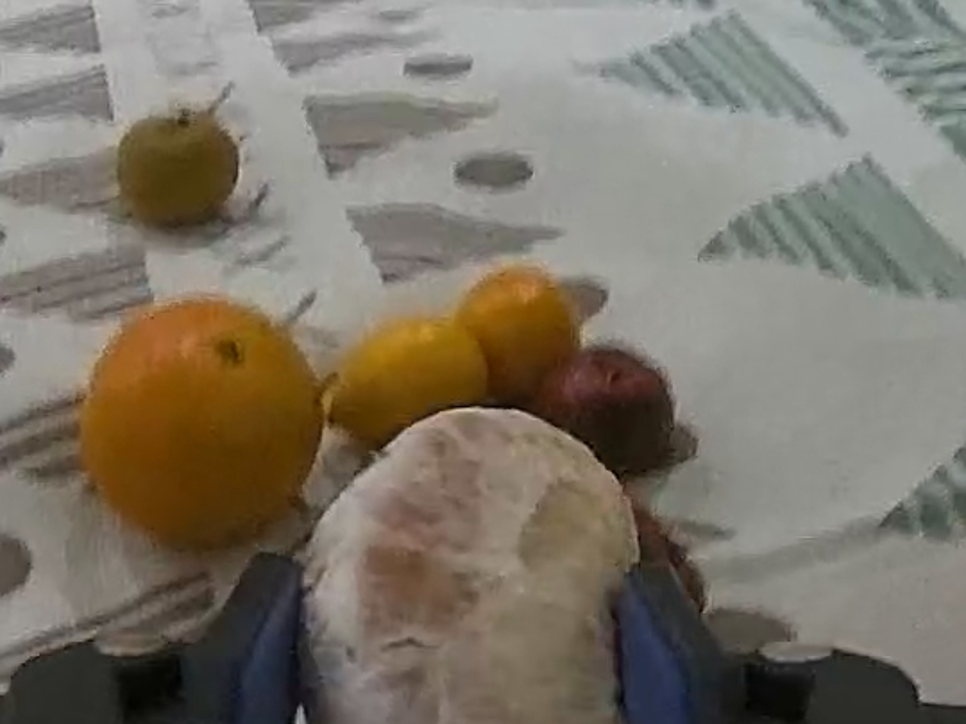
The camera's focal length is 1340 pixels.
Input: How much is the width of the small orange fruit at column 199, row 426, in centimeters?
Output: Roughly 3.9 cm
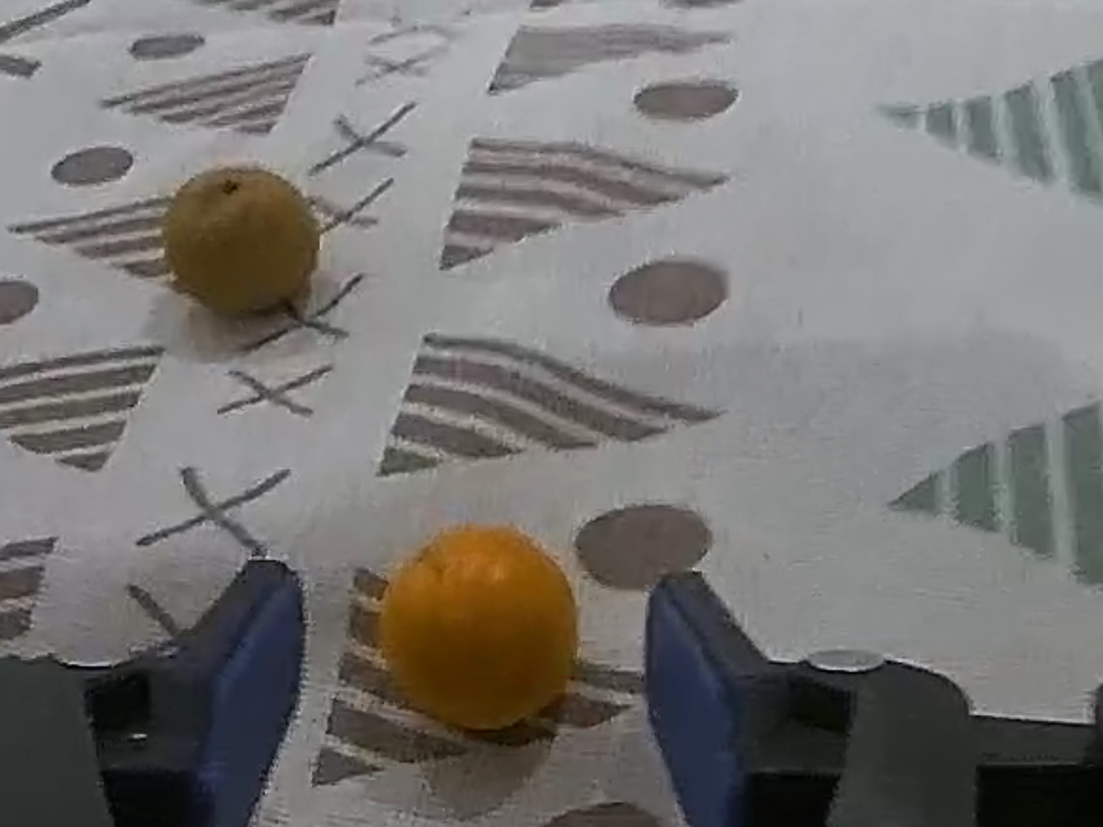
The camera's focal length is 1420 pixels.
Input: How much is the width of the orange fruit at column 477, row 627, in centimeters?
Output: Roughly 2.4 cm
